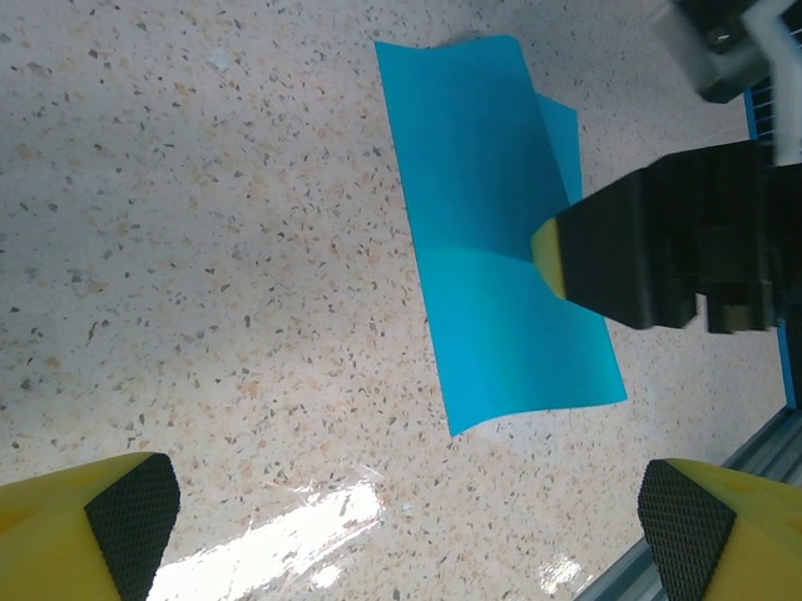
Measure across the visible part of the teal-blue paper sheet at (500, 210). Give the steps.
Real size ≈ 20.5 cm
Opposite edges: (468, 43), (539, 408)
Apparent size = √((539 − 468)² + (408 − 43)²) = 372 px
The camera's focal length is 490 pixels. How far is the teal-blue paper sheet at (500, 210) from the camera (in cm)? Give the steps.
Distance = focal length × real size / apparent size = 490 × 20.5 / 372 = 27.0 cm
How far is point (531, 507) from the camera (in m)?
0.267
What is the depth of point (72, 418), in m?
0.140
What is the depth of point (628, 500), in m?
0.332
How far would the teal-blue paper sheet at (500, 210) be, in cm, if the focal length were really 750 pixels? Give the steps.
Distance = focal length × real size / apparent size = 750 × 20.5 / 372 = 41.3 cm
